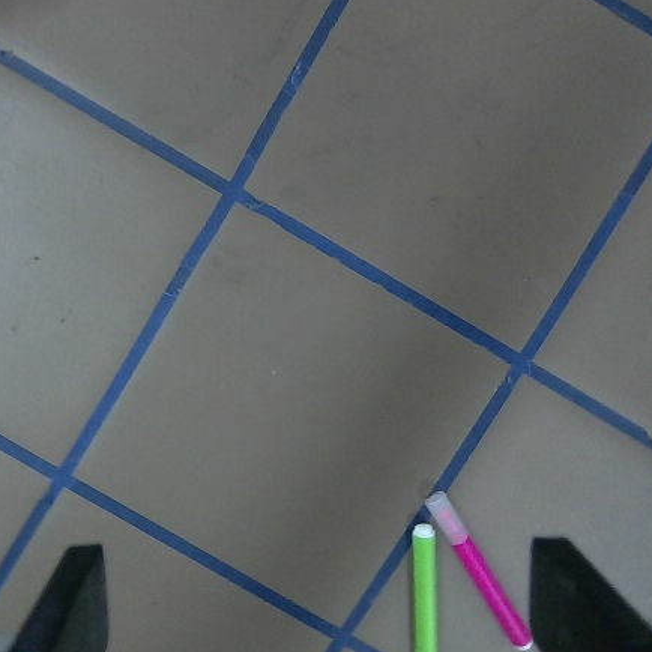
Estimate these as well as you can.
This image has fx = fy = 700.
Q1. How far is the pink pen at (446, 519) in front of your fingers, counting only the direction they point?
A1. 12.7 in

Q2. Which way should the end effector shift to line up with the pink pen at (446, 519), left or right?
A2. right

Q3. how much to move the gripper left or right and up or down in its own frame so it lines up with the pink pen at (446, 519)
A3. right 4.7 in, down 5.1 in

